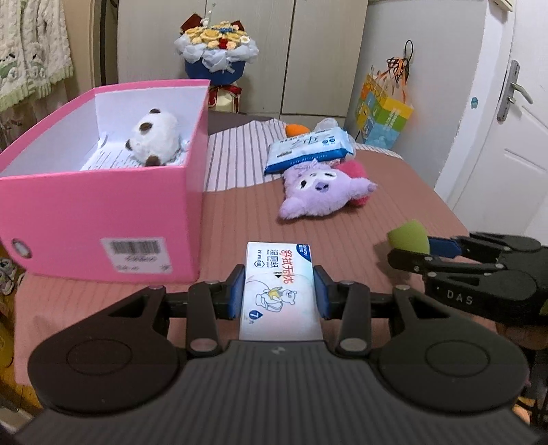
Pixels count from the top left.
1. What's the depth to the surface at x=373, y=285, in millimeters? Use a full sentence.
The camera is separated from the surface at x=373, y=285 by 220mm.
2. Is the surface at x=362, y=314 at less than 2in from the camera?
no
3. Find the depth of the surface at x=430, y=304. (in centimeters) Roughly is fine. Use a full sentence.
Measured from the camera, the surface at x=430, y=304 is 8cm away.
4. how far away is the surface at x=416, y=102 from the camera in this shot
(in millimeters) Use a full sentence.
Seen from the camera, the surface at x=416, y=102 lies at a depth of 712mm.
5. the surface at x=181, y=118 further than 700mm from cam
no
